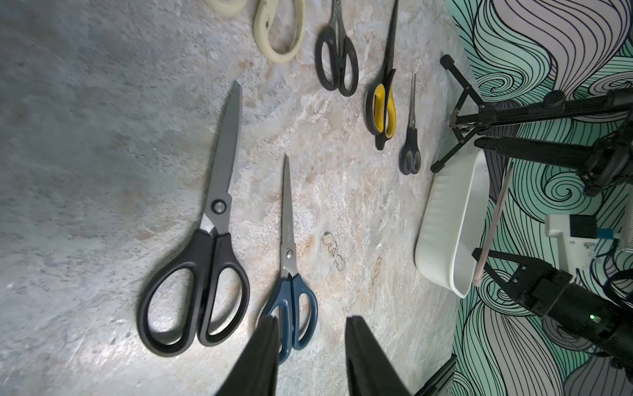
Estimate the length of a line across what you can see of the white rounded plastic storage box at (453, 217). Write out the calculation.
Actual size ≈ 21.8 cm
Edges: (439, 285), (467, 154)
Size in pixels = √((467 − 439)² + (285 − 154)²) = 134 px
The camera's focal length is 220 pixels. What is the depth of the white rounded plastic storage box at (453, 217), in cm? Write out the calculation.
Depth = focal length × actual size ÷ size in pixels = 220 × 21.8 ÷ 134 = 35.8 cm
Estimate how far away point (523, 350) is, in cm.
60.7
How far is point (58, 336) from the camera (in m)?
0.111
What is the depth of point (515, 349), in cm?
61.7
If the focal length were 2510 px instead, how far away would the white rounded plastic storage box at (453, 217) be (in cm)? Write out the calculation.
Depth = focal length × actual size ÷ size in pixels = 2510 × 21.8 ÷ 134 = 408.3 cm
